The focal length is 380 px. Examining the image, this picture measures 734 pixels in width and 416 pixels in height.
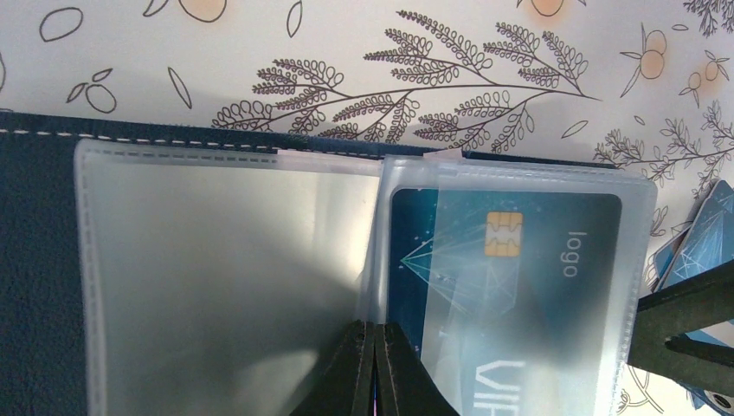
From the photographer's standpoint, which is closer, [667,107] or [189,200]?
[189,200]

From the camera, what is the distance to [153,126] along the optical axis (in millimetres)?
76

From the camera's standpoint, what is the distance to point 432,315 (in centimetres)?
9.4

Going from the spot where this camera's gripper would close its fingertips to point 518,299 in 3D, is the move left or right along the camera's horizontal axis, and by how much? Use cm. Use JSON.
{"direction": "right", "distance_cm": 3.5}

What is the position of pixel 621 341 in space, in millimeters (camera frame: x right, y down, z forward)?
(64, 34, 93)

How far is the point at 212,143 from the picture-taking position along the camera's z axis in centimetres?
7.9

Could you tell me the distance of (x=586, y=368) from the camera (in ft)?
0.310

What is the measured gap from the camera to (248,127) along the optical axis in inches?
3.25

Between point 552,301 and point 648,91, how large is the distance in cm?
8.2

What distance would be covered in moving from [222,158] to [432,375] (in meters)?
0.074

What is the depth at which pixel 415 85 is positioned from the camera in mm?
94

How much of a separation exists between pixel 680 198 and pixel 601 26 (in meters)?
0.073

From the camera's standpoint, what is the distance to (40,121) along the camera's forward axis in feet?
0.228

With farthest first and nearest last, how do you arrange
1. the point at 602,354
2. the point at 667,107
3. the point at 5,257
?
the point at 667,107
the point at 602,354
the point at 5,257

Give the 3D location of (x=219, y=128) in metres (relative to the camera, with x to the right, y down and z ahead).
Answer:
(-0.032, -0.017, 0.081)

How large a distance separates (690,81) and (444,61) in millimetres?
96

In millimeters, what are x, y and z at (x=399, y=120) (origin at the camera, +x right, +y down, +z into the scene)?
(8, -22, 94)

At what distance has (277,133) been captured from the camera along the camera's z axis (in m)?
0.084

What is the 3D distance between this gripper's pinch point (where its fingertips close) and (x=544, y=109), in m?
0.081

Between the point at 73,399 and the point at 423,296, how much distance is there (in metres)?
0.081

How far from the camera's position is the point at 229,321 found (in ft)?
0.279

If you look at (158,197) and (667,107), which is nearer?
(158,197)

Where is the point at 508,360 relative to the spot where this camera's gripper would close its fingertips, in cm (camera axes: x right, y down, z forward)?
(3.4, 0.5, 0.0)

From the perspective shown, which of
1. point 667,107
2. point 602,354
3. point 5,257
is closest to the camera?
point 5,257

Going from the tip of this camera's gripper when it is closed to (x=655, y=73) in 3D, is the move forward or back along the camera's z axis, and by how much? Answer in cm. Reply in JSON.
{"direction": "forward", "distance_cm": 2.6}

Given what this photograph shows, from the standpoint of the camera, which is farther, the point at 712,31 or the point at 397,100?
the point at 712,31
